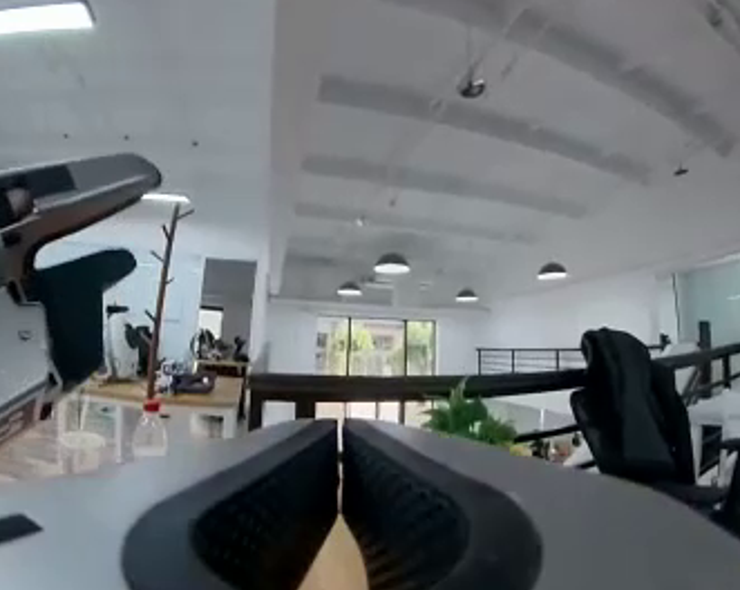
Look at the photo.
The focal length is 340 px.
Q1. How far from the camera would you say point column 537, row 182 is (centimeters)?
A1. 484.5

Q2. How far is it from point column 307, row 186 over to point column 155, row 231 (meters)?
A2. 2.586

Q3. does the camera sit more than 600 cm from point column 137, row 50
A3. no

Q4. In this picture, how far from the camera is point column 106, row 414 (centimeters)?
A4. 298.3

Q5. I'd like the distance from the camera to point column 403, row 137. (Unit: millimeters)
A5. 3900

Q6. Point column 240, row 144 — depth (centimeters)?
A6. 397.0

